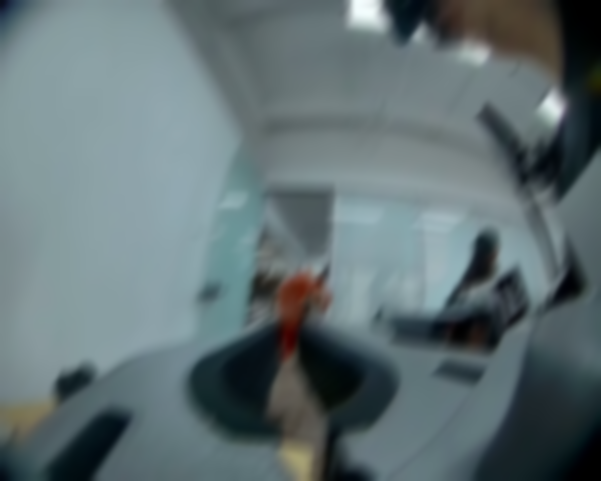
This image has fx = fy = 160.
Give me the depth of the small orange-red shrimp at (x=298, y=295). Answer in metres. roughly 0.11 meters
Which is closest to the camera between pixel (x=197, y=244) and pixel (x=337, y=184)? pixel (x=197, y=244)
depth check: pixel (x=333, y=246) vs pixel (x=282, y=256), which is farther pixel (x=282, y=256)
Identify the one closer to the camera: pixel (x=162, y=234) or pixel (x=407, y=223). pixel (x=162, y=234)
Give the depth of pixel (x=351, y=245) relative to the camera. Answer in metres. roughly 1.81 meters
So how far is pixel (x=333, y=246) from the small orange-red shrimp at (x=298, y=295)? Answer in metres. roughly 1.75 meters
